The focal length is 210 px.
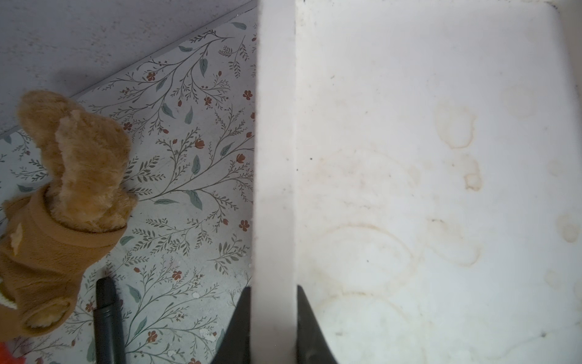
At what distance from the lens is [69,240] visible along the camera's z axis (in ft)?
0.768

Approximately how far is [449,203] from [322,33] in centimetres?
11.1

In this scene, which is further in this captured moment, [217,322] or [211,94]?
[211,94]

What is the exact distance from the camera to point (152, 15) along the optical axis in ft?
1.045

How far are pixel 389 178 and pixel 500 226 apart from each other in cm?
6.1

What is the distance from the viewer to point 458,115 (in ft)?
0.385

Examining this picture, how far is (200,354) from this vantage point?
302mm

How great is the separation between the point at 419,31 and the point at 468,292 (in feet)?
0.441

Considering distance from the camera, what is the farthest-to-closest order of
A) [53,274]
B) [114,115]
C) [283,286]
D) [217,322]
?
[114,115] → [217,322] → [53,274] → [283,286]

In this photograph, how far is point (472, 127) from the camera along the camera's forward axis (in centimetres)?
11.7

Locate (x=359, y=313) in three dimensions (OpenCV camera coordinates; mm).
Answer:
(35, 63, 108)

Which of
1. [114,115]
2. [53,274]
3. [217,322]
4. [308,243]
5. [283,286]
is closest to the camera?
[283,286]

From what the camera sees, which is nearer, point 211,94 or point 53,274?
point 53,274

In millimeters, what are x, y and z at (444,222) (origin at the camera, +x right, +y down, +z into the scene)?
(80, 20, 111)

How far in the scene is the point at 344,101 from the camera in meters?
0.115

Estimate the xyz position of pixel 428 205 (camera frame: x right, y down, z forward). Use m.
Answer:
(0.072, 0.012, 0.112)

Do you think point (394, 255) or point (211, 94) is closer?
point (394, 255)

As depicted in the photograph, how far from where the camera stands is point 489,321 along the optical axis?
10.8cm

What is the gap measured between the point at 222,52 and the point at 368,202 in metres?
0.370

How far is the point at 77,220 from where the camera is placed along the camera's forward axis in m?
0.237

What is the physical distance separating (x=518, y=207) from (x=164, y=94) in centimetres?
43.8

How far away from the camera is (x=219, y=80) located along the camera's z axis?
0.351 meters

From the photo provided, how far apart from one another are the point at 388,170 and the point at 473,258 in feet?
0.195
